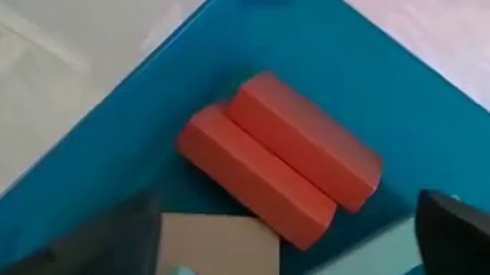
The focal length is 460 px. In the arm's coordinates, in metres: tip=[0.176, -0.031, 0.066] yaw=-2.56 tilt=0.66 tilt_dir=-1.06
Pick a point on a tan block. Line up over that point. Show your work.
Tan block: pixel (220, 260)
Where the gripper would land: (271, 231)
Offset right in the image ≈ -0.017 m
Offset up in the image ≈ -0.010 m
Image right, in the arm's axes = (cos(yaw), sin(yaw)) = (cos(-2.56), sin(-2.56)) = (-0.836, -0.549)
Image up, in the arm's axes = (-sin(yaw), cos(yaw)) = (0.549, -0.836)
Move = offset right * image right + offset up * image up = -0.017 * (-0.836, -0.549) + (-0.010) * (0.549, -0.836) = (0.009, 0.018) m
Target = tip + move = (0.176, -0.031) + (0.009, 0.018) = (0.185, -0.013) m
Length of the move = sqrt(0.009^2 + 0.018^2) = 0.02012 m
Lined up to begin with (within 0.02 m)? 0.02012 >= 0.02, so no
